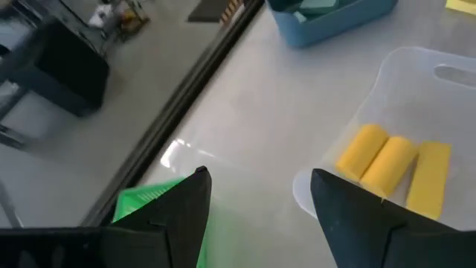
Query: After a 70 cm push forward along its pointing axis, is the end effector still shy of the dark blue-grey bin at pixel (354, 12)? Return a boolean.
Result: false
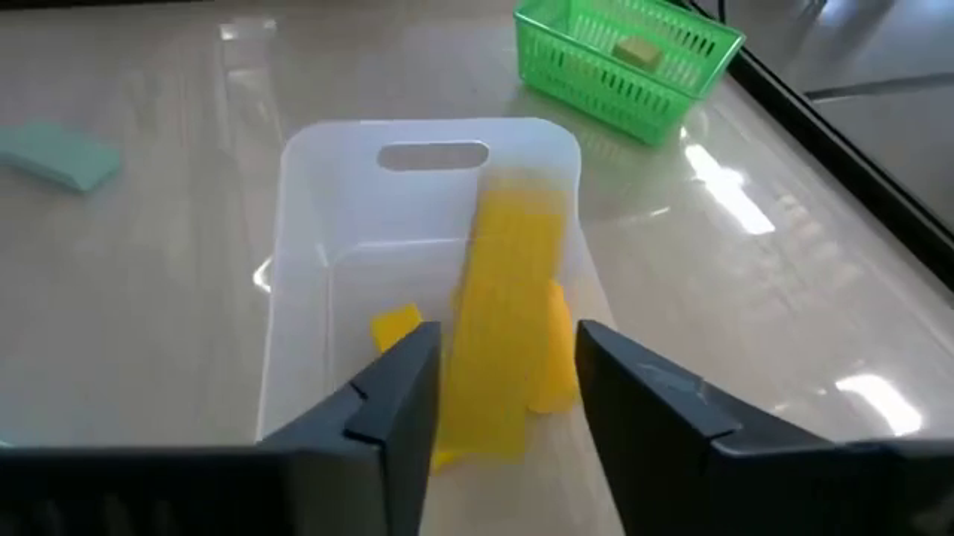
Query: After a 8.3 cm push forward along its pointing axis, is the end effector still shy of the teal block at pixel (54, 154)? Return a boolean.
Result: true
